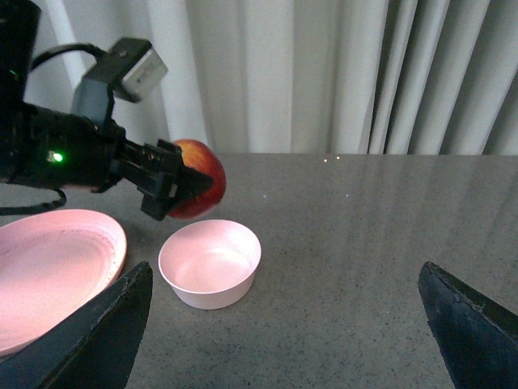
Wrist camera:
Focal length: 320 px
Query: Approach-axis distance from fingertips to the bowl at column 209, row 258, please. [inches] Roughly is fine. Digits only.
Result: 10
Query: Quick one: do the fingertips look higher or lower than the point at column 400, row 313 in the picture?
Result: higher
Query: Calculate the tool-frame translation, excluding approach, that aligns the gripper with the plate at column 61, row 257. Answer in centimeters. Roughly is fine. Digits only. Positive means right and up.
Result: [-28, -22]
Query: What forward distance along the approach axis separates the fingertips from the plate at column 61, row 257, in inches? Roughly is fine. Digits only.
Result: 10
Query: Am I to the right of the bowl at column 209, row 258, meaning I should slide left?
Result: yes
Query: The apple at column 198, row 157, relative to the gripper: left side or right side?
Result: left
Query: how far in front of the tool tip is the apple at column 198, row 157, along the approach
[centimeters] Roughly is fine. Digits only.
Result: 23
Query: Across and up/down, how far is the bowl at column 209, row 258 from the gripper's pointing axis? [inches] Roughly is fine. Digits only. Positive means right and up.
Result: [-3, -9]
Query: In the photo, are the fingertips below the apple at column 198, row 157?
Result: yes
